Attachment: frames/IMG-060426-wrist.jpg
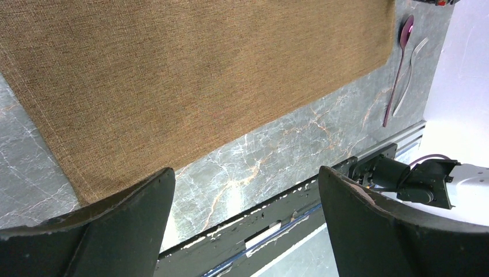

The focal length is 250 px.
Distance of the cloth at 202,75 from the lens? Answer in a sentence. I'd say 22.3 cm.
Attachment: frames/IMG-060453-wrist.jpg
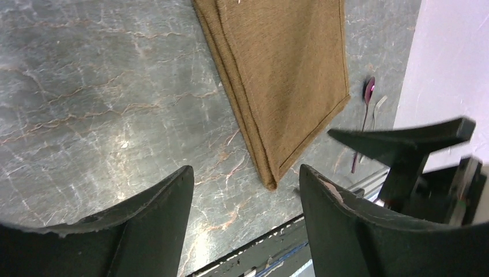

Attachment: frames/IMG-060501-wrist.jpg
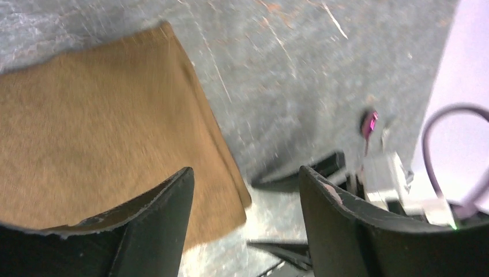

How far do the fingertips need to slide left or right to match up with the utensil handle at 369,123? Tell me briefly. Maybe 21.7 cm to the right.
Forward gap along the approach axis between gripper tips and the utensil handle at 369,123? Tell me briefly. 21.8 cm ahead.
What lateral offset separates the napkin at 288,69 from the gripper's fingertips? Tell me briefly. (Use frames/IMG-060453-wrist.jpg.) Should be 5.4 cm to the right.
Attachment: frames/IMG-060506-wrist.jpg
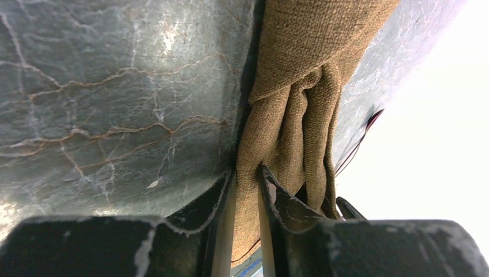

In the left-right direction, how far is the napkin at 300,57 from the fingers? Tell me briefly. Looks like 2.1 cm to the right.
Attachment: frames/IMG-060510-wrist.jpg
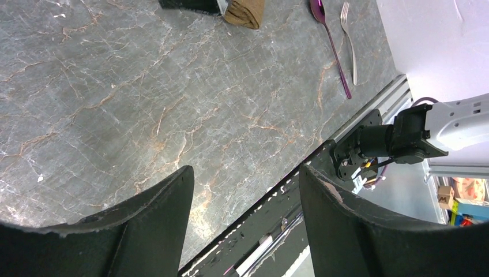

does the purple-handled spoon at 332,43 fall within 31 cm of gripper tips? No
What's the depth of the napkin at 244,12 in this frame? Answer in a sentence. It's about 31.6 cm away.
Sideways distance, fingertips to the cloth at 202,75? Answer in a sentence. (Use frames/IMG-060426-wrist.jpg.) It's 3.8 cm to the left.
